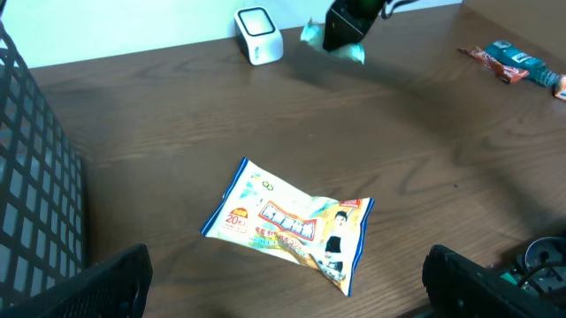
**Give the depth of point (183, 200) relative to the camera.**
About 44.6 centimetres.

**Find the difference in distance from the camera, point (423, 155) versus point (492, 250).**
It's 11.3 centimetres deeper.

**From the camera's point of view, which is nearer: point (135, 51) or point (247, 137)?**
It's point (247, 137).

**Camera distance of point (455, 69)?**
Roughly 73.2 centimetres.

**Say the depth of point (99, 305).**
Roughly 7.6 centimetres from the viewpoint.

